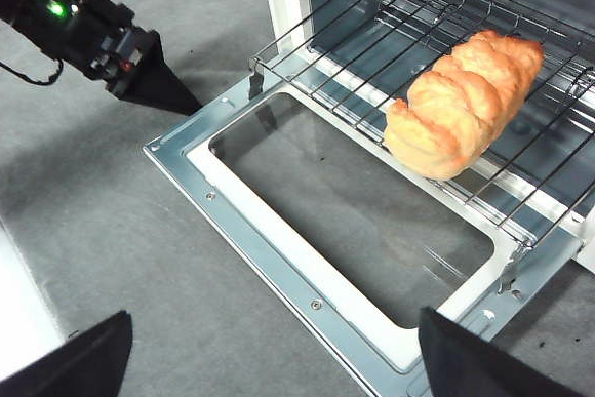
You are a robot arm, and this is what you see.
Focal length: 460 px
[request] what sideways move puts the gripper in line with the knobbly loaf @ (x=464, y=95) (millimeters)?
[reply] 106 millimeters right to line up with the knobbly loaf @ (x=464, y=95).
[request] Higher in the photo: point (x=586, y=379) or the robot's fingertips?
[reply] In the photo, the robot's fingertips appear higher than point (x=586, y=379).
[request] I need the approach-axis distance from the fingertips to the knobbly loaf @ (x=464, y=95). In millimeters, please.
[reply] Looks like 164 millimeters.
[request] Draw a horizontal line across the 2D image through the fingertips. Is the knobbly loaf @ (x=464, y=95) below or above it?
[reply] The knobbly loaf @ (x=464, y=95) appears above the fingertips in the 2D image.
